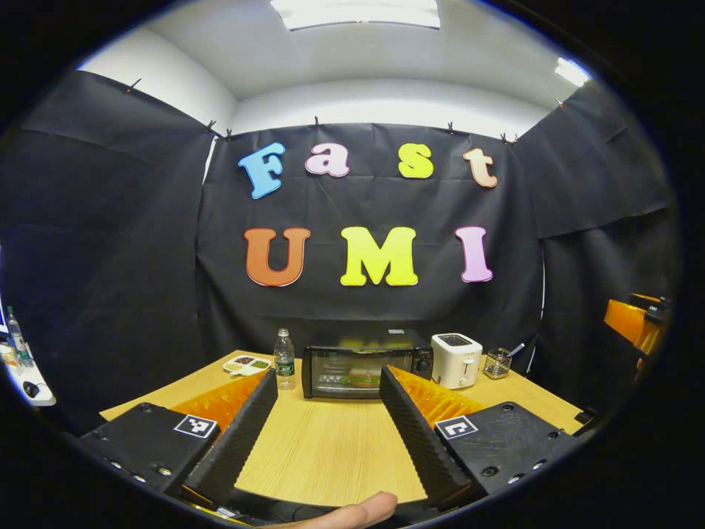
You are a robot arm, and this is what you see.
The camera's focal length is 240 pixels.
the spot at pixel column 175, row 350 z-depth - 74.2 cm
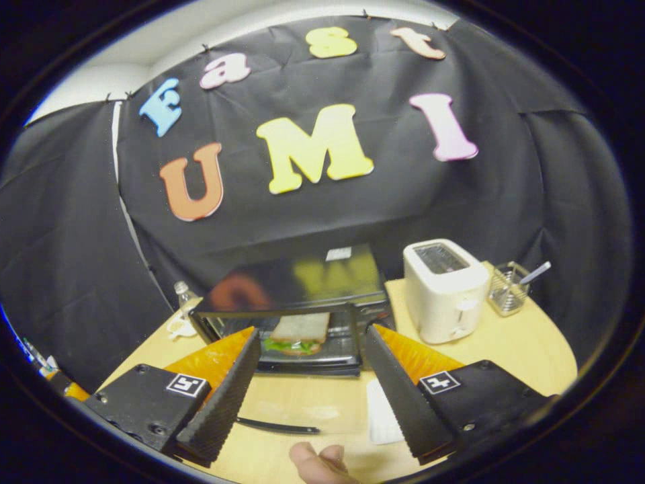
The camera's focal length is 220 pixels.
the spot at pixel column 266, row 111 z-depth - 59.6 cm
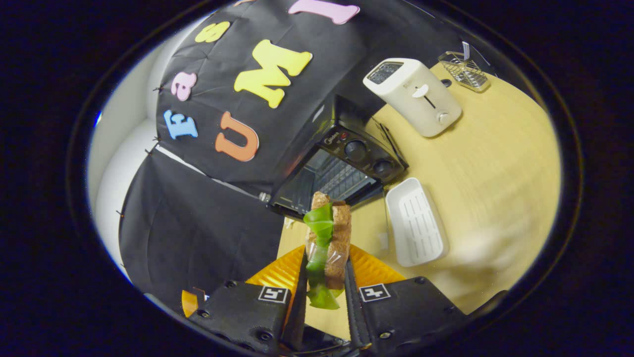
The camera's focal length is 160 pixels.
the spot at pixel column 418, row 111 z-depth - 23.2 cm
